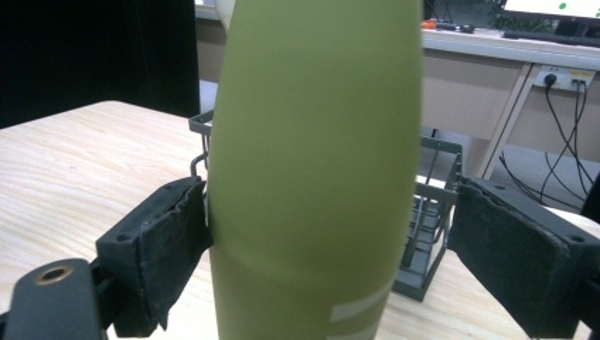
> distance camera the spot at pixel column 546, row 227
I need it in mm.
It's roughly 67 mm from the lens.
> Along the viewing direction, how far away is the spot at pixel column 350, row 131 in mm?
Estimated at 62 mm.
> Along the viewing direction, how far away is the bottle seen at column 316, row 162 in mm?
64 mm from the camera.
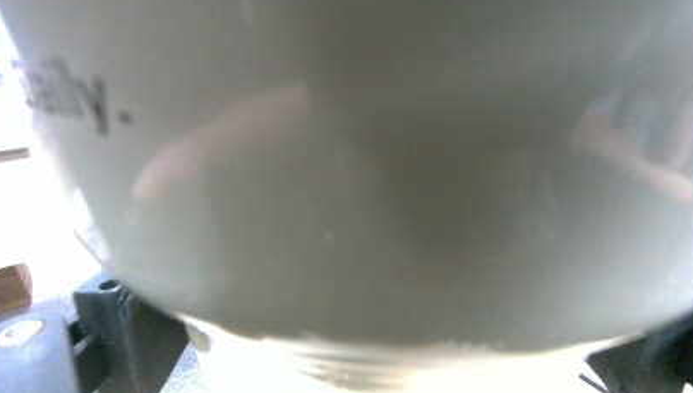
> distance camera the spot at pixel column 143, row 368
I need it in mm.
It's roughly 78 mm from the lens.
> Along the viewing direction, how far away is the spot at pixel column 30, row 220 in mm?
Estimated at 1125 mm.
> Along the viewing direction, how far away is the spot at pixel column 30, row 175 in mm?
1087 mm from the camera.
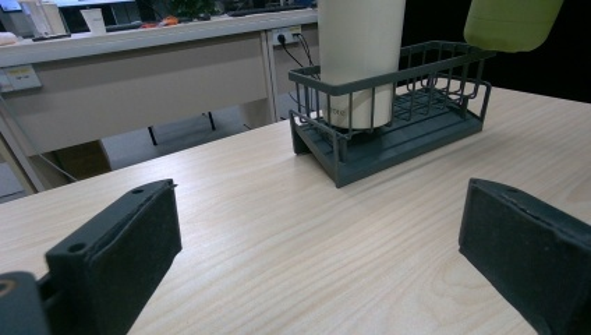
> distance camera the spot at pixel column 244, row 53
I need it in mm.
It's roughly 1552 mm from the lens.
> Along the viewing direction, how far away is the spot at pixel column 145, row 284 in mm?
Estimated at 72 mm.
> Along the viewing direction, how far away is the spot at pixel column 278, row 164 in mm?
368 mm from the camera.
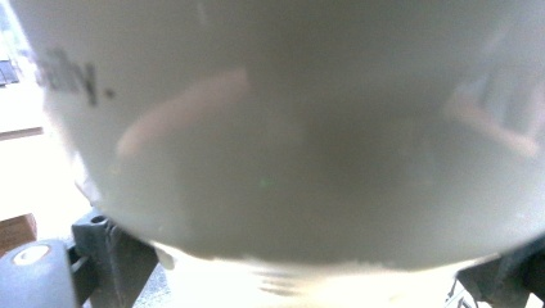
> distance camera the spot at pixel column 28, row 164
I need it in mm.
It's roughly 1108 mm from the lens.
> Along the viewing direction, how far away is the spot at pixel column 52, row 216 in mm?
Estimated at 1757 mm.
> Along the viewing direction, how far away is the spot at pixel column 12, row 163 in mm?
1077 mm from the camera.
